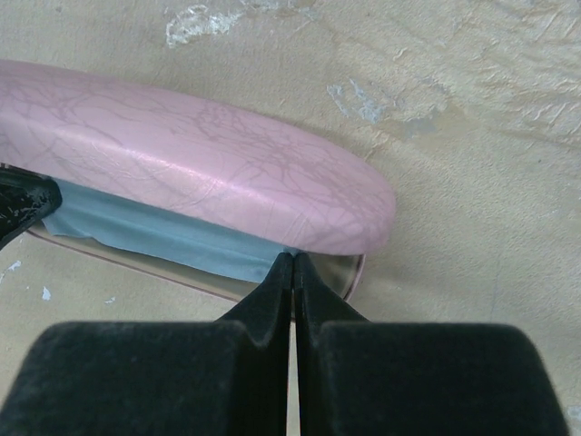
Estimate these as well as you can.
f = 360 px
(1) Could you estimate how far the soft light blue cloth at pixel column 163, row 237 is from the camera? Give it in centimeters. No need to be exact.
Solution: The soft light blue cloth at pixel column 163, row 237 sits about 16 cm away.
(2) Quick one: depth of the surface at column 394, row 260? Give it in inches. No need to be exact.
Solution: That's 6 in.
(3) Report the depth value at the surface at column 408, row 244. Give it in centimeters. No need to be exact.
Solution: Close to 15 cm.
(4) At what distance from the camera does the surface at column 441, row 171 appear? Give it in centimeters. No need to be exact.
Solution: I'd estimate 14 cm.
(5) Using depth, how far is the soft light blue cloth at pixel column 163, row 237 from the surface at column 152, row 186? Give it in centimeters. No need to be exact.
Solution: Somewhere around 5 cm.
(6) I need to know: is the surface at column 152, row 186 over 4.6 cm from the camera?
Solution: yep
